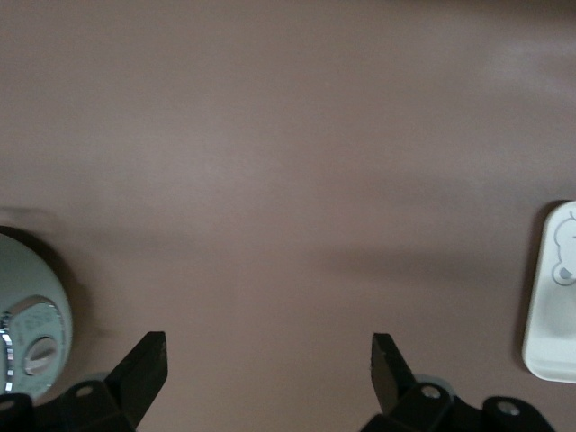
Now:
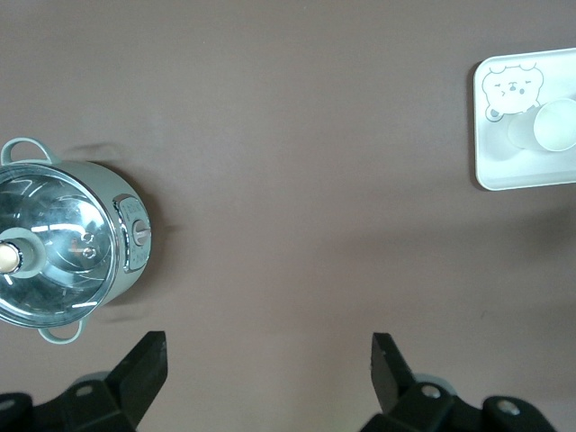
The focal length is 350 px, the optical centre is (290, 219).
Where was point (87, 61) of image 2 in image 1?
[29, 101]
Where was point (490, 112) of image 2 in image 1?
[560, 272]
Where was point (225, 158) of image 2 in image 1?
[185, 260]
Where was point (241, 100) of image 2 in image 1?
[220, 189]
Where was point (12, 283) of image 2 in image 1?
out of view
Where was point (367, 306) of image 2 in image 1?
out of view
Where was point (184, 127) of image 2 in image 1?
[139, 209]
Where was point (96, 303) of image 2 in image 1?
out of view
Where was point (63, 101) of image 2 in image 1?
out of view
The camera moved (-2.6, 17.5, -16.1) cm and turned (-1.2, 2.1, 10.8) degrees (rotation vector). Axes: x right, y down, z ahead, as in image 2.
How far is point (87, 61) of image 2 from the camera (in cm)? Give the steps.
Match in image 1: (29, 101)
Lens distortion: small
Corrected for the turn = (29, 101) rotated by (1.2, -2.1, -10.8) degrees = (-12, 143)
Disparity in x = -12 - 87 = -99 px
Pixels from centre = -12 - 290 = -302 px
Depth = (focal length × move right - pixels from centre × move ahead) / disparity = (350 × (-2.6) - (-302) × (-16.1)) / (-99) = (-910 - 4862.2) / (-99) = -5772.2 / (-99) = 58.3 cm
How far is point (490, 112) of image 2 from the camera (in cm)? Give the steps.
Match in image 1: (560, 272)
Lens distortion: small
Corrected for the turn = (560, 272) rotated by (1.2, -2.1, -10.8) degrees = (544, 214)
Disparity in y = 214 - 112 = 102 px
Pixels from centre = 214 - 219 = -5 px
Depth = (focal length × move down - pixels from centre × move ahead) / disparity = (350 × 17.5 - (-5) × (-16.1)) / 102 = (6125 - 80.5) / 102 = 6044.5 / 102 = 59.3 cm
